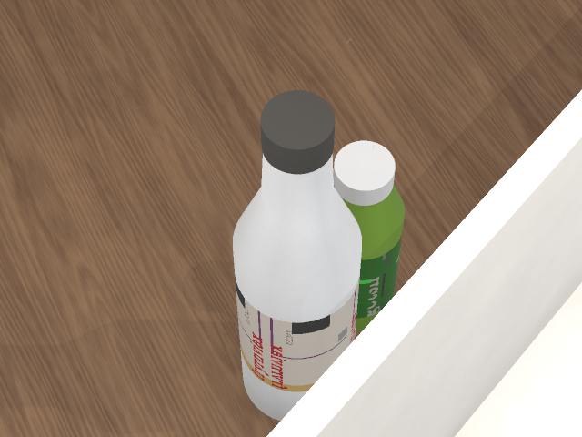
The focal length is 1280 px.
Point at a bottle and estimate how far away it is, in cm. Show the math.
Pixel: (295, 258)
Endpoints: (234, 255), (360, 255)
Span in the image = 360 - 234 = 126 px
Physical span: about 5.8 cm
Depth = focal length * physical span / span in the image = 1280 * 5.8 / 126 = 58.9 cm
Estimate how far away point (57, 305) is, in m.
0.734
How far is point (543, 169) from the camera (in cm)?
51.6
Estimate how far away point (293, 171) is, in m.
0.521
